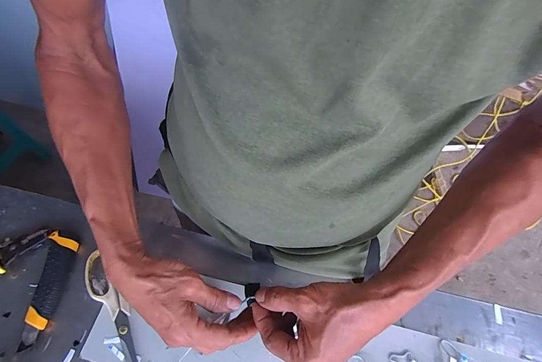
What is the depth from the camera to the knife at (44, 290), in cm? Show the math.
Edges: (56, 230), (21, 351)
Actual size across the line of sight ≈ 17.4 cm
Size in the image = √((56 - 21)² + (351 - 230)²) = 126 px
Focal length ≈ 320 px
Distance = focal length × actual size / size in the image = 320 × 17.4 / 126 = 44.2 cm
